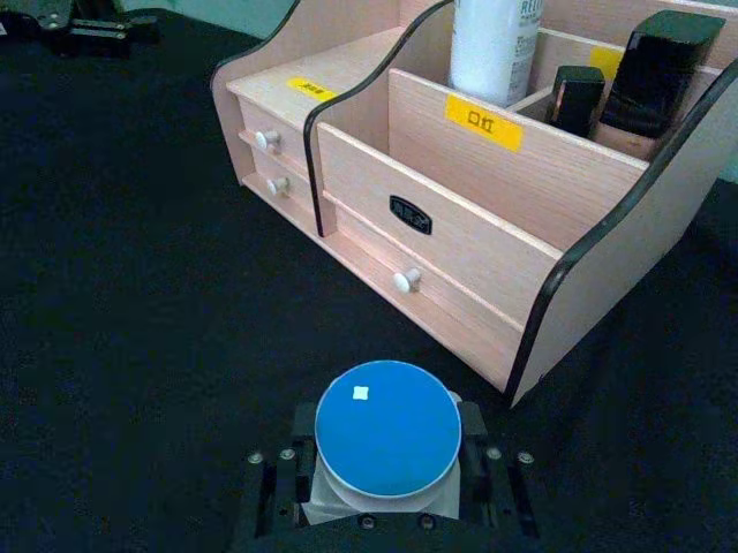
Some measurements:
- How far is point (330, 373) from me, looking through this camera, in meters?
- 0.251 metres
- In the actual world, the watermelon frost at (386, 429) is how far from the tiered storage box at (577, 184), in meters?
- 0.149 metres
- what is distance of the yellow label at (484, 123) to the camera
(Unit: meters)
- 0.238 metres
- What's farther from the viewpoint: point (557, 378) or the watermelon frost at (386, 429)?
- point (557, 378)
- Find how much deeper point (135, 96) is than the tiered storage box at (577, 184) in this image. (Unit: meters)
- 0.309 metres
- Please verify whether the lens is less than 0.4 metres from point (592, 417).
- yep
- So how far away from us is point (644, 145) in this picture, in meters?
- 0.204 metres
